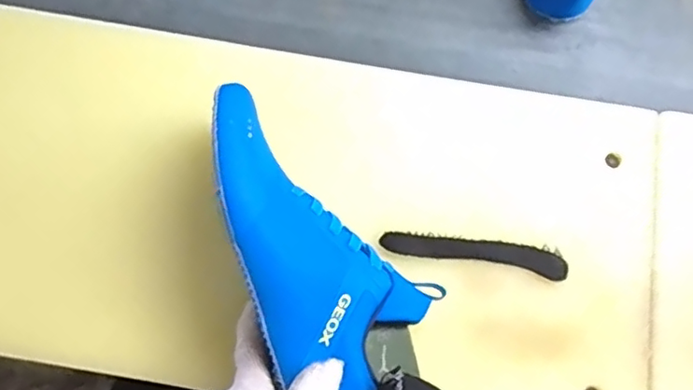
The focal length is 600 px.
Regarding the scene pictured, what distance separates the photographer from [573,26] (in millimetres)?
570

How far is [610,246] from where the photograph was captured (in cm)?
45.1

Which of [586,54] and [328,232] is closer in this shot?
[328,232]

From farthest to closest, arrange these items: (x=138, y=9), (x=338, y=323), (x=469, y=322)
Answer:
1. (x=138, y=9)
2. (x=469, y=322)
3. (x=338, y=323)

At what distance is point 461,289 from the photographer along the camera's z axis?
43.3cm

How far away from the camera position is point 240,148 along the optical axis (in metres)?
0.376

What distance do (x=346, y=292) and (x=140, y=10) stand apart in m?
0.358

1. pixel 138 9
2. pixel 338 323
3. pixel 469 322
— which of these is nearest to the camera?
pixel 338 323

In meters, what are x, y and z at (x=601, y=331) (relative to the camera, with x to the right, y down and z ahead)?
(0.184, 0.099, 0.436)

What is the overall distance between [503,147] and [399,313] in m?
0.169

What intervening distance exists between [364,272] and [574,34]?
343mm

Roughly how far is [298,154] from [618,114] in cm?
25.8

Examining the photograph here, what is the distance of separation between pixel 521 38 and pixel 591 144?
14.2 centimetres

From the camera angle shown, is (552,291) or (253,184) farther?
(552,291)

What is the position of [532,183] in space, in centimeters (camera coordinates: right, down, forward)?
(14.3, -0.9, 46.3)

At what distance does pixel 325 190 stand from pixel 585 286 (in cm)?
20.4

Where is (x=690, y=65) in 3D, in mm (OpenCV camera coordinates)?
(321, -121, 564)

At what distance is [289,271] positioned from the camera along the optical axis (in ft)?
1.196

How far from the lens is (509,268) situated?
0.445 metres

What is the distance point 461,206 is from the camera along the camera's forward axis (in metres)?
0.456

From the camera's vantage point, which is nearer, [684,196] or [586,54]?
[684,196]

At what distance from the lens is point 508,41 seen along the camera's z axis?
1.853 ft

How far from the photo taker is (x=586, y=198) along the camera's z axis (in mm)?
462
